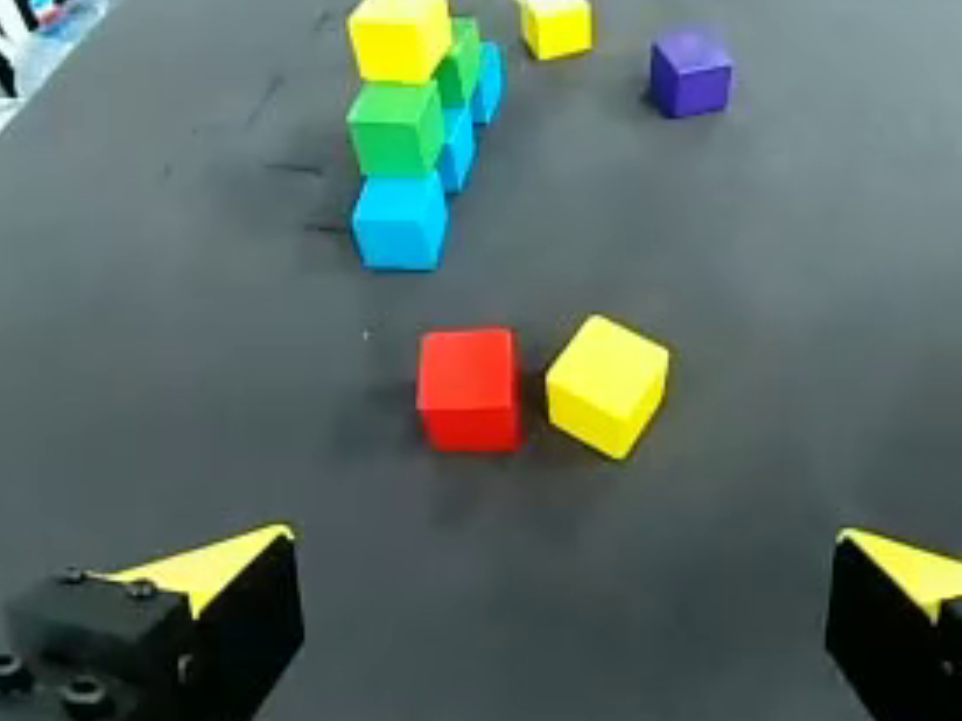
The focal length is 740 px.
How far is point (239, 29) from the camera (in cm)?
44.6
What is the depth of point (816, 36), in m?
0.411
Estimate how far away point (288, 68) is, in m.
0.409
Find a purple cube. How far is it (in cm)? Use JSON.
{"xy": [687, 61], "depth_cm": 34.4}
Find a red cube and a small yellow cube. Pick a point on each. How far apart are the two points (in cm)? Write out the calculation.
Red cube: at (470, 379), depth ~ 24.0 cm
Small yellow cube: at (554, 12), depth ~ 37.8 cm
Offset across the image ~ 17.6 cm
Depth offset = 37.8 - 24.0 = 13.8 cm
Distance = sqrt(offset across the image**2 + depth offset**2) = sqrt(17.6**2 + 13.8**2) = 22.4 cm
